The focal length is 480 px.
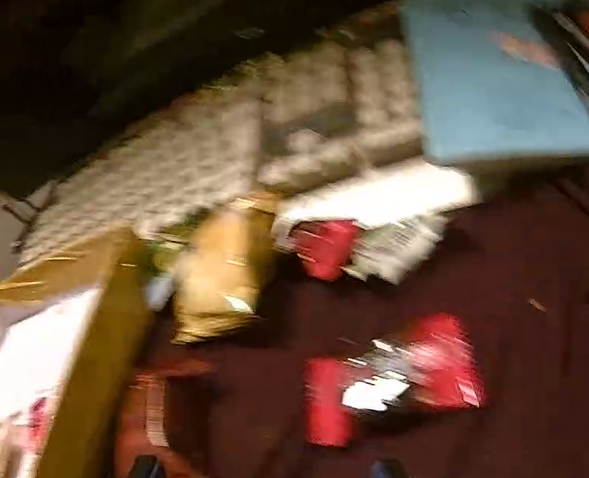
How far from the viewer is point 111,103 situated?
15.60 inches

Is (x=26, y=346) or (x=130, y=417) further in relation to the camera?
(x=26, y=346)

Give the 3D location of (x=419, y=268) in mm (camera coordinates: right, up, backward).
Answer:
(54, -12, -203)

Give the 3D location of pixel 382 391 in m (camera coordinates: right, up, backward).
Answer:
(0.031, -0.052, -0.158)

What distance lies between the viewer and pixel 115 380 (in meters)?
0.236

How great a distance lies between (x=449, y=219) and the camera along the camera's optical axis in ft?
0.704

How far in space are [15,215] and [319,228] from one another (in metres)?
1.187

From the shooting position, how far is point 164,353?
0.253m

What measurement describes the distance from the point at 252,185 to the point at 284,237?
5.8 centimetres

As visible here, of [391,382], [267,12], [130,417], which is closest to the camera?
[391,382]

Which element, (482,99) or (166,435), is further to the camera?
(482,99)

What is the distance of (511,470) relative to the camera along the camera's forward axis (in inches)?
4.99

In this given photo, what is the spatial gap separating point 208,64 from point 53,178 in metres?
0.232

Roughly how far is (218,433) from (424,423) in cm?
9.3

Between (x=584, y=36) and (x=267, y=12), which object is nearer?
(x=584, y=36)

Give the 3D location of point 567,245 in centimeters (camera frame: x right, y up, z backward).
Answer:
(10.8, 0.3, -17.0)

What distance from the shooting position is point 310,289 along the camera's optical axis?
22.9cm

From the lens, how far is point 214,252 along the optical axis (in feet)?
0.761

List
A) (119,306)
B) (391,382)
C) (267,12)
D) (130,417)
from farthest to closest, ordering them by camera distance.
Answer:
(267,12), (119,306), (130,417), (391,382)

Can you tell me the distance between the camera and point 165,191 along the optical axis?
1.071 feet

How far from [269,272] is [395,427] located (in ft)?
0.310

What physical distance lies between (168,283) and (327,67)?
17.1 cm

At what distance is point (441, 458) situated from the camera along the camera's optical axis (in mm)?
142
